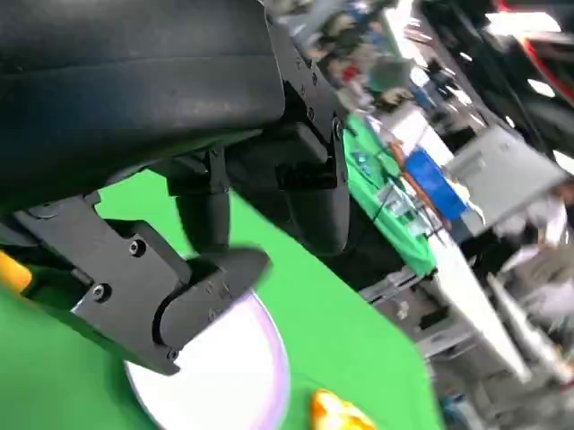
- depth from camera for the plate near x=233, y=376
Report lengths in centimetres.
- It's 37.1 centimetres away.
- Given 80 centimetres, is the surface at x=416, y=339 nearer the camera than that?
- Nope
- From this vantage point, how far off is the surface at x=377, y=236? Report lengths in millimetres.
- Approximately 1028 millimetres.
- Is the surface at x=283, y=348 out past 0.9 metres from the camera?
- Nope
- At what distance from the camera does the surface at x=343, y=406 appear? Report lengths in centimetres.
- I'd estimate 44.1 centimetres.
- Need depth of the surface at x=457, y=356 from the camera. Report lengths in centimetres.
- The surface at x=457, y=356 sits about 335.6 centimetres away.
